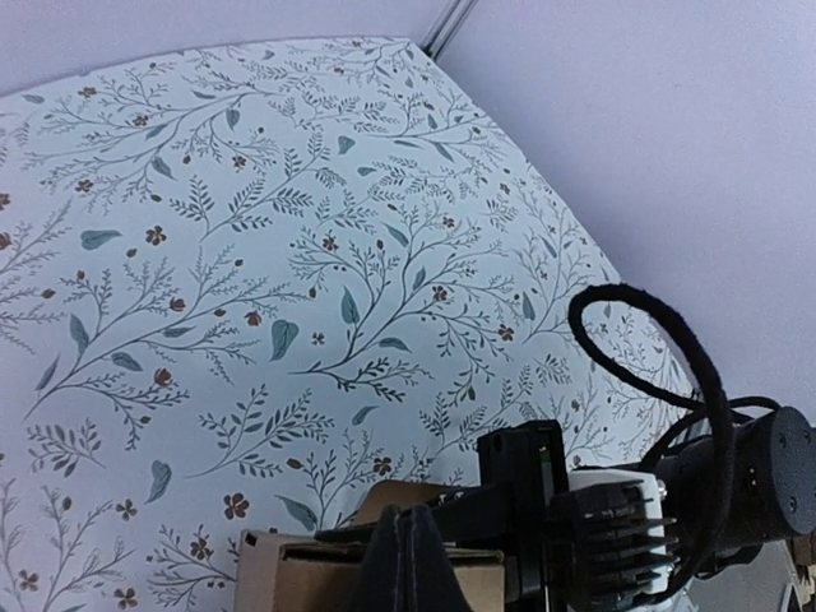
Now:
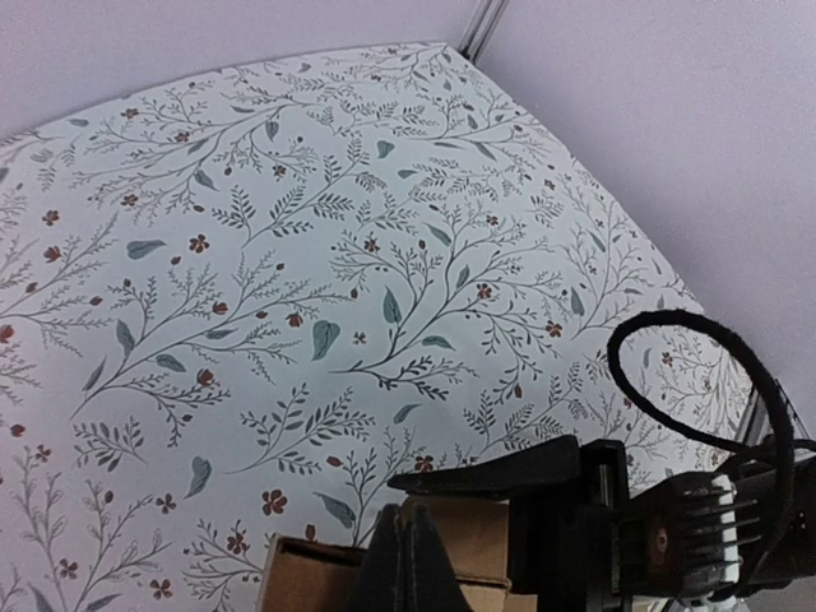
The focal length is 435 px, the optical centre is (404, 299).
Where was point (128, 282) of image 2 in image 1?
[81, 274]
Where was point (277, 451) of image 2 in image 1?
[237, 454]
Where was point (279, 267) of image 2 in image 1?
[238, 263]
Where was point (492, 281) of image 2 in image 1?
[448, 283]
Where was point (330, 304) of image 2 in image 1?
[289, 303]
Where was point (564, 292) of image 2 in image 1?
[516, 296]
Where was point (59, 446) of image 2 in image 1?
[12, 450]
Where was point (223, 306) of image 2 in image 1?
[181, 303]
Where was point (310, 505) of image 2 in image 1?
[272, 508]
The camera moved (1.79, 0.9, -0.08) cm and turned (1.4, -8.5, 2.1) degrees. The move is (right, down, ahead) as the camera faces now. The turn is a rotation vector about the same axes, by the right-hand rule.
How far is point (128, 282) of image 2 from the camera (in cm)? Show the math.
Match in image 1: (81, 274)
Lens distortion: too large to triangulate
Depth by eye ≈ 27.9 cm
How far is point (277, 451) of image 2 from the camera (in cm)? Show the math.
Match in image 1: (237, 454)
Lens distortion: too large to triangulate
Depth by eye ≈ 26.0 cm
